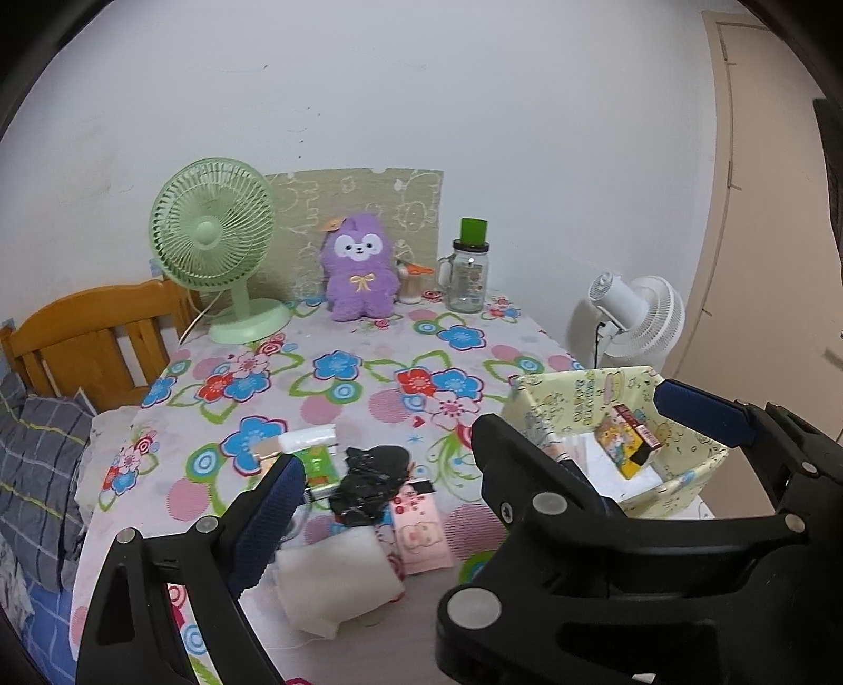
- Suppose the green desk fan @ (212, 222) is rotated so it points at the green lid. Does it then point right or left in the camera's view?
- Right
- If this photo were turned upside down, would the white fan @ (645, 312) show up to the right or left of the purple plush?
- Left
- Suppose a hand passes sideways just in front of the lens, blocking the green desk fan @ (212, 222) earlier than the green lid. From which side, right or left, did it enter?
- Left
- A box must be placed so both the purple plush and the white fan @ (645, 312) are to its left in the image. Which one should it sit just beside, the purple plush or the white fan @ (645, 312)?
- The white fan
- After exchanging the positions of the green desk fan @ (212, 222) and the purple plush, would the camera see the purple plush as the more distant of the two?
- No
